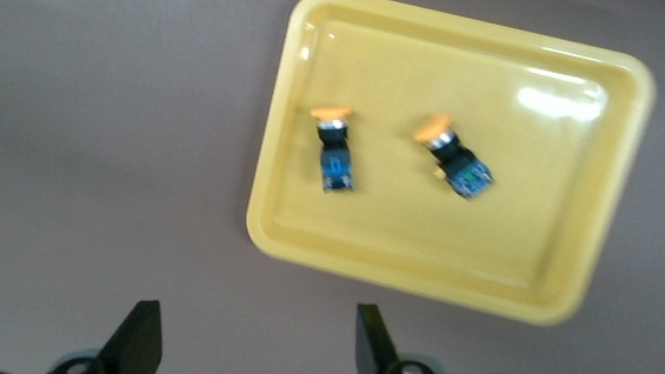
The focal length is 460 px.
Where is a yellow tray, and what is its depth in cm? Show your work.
Position in the image: (551, 111)
Edge pixels: (268, 114), (618, 197)
Size in pixels = √((618 - 268)² + (197 - 114)²) = 360 px
Real size ≈ 33.6 cm
Distance = focal length · real size / size in pixels = 460 · 33.6 / 360 = 42.9 cm
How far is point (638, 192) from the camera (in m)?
0.441
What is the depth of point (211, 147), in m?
0.478
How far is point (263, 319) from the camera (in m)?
0.498
